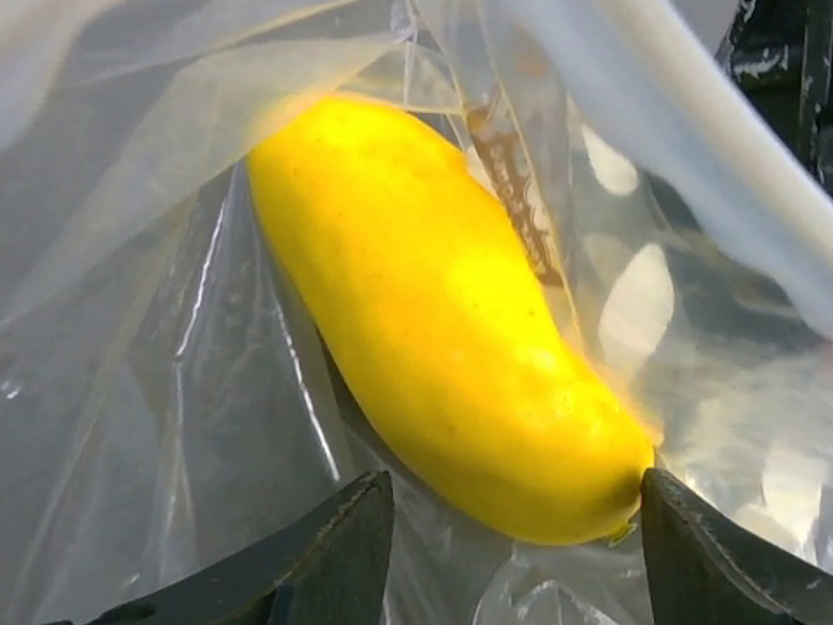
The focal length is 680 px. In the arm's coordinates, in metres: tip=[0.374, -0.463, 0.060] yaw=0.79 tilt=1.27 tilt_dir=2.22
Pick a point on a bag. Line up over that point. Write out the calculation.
Bag: at (146, 406)
Where the gripper would land: (514, 487)
Offset right in the image ~ -0.077 m
Offset up in the image ~ 0.018 m
Image right, in the arm's axes = (cos(yaw), sin(yaw)) = (cos(0.79), sin(0.79)) = (0.704, 0.710)
Image up, in the arm's axes = (-sin(yaw), cos(yaw)) = (-0.710, 0.704)
Move = offset right * image right + offset up * image up = -0.077 * (0.704, 0.710) + 0.018 * (-0.710, 0.704) = (-0.067, -0.042) m
New position = tip + move = (0.374, -0.463) + (-0.067, -0.042) = (0.307, -0.505) m
Distance to move = sqrt((-0.067)**2 + (-0.042)**2) = 0.079 m
Lined up before moving (within 0.02 m)? 0.079 >= 0.02, so no
